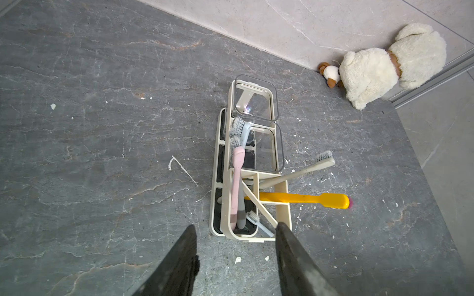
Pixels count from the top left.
The pink toothbrush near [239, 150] is located 5.1 inches from the end effector's fingertips.
